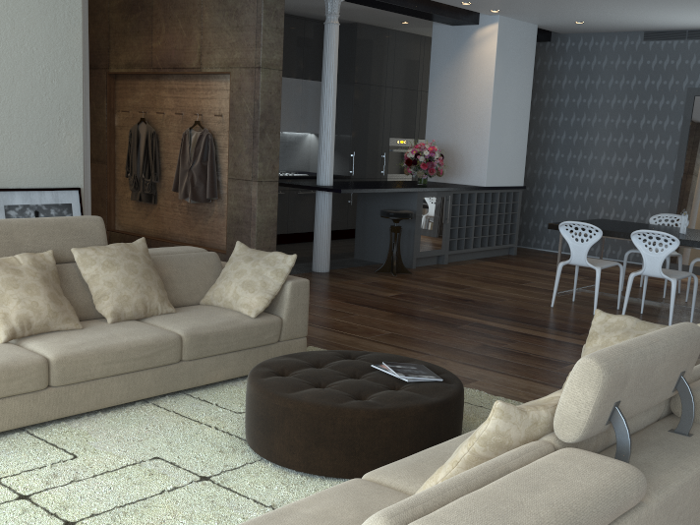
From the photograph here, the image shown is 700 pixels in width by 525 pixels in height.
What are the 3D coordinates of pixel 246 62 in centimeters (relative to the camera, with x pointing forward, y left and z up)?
(801, 94, 181)

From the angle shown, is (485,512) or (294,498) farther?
(294,498)

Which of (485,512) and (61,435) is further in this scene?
(61,435)

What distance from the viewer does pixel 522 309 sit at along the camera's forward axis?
8.00 meters

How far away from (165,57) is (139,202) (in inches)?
62.0

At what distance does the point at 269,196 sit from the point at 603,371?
240 inches

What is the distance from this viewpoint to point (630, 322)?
3.96m

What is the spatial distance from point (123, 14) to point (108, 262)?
501 cm

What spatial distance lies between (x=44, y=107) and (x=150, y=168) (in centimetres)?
278

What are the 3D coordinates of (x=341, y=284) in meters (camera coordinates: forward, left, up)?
(8.80, 0.08, -0.23)

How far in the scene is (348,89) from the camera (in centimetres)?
1231

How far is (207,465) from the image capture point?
12.6 ft

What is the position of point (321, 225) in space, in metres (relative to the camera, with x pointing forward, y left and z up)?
(9.42, 0.30, 0.39)

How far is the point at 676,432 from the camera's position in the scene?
2.85 m

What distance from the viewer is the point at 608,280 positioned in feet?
32.8

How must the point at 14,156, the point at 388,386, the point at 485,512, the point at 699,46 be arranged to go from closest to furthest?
the point at 485,512 → the point at 388,386 → the point at 14,156 → the point at 699,46

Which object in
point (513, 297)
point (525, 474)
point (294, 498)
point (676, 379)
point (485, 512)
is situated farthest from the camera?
point (513, 297)

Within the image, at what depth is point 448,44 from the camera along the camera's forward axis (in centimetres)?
1116

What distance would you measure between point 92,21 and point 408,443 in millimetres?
7326

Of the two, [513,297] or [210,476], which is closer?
[210,476]

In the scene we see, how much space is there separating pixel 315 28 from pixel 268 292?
7.56 meters

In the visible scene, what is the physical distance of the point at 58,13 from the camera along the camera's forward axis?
21.0 ft

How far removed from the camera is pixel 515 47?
36.2 feet
